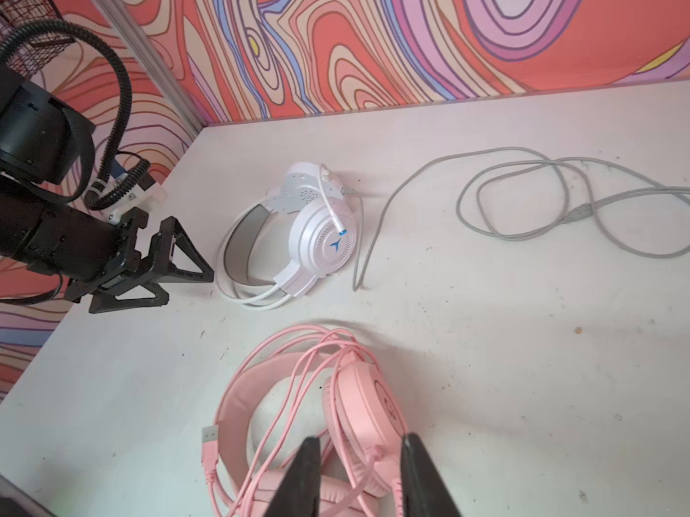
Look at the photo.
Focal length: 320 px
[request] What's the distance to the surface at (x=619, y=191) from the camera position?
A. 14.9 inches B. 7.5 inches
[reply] A
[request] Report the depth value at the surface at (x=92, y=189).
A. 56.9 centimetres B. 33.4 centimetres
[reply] B
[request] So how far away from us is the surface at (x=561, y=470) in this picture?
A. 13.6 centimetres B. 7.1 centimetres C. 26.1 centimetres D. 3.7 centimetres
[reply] C
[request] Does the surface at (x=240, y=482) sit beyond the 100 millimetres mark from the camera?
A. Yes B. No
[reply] A
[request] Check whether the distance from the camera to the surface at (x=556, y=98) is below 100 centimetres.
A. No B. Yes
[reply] B
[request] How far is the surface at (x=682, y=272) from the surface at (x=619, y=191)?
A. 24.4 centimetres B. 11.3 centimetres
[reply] B
